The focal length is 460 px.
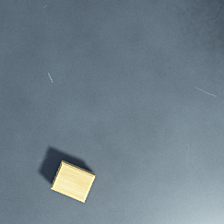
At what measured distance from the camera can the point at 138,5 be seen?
1.205 feet

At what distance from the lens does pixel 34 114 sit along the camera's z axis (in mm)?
361

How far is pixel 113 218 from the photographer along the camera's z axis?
1.201 feet

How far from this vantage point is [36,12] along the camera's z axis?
0.361 metres

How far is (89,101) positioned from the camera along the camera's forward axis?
36.4 cm

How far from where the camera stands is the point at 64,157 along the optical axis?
1.191ft

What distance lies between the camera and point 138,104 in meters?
0.368
